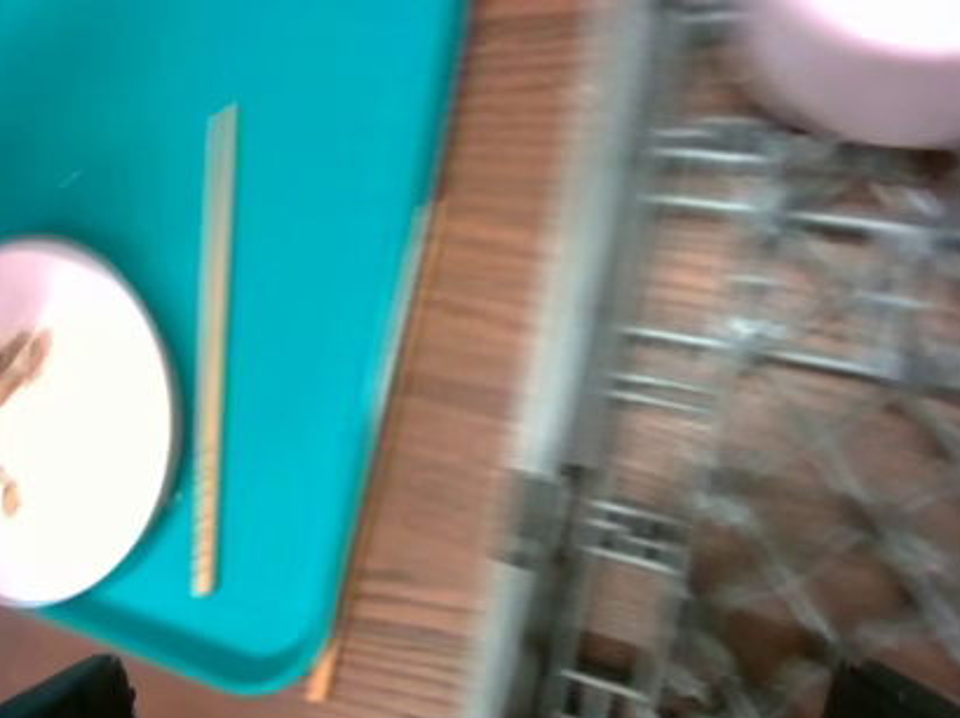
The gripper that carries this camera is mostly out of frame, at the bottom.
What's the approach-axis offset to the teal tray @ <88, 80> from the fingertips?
approx. 0.371 m
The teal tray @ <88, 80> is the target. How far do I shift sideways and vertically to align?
0.213 m left, 0.068 m up
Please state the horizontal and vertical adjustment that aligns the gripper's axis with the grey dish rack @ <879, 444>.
0.150 m right, 0.057 m down
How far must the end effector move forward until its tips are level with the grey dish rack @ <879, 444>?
approx. 0.186 m
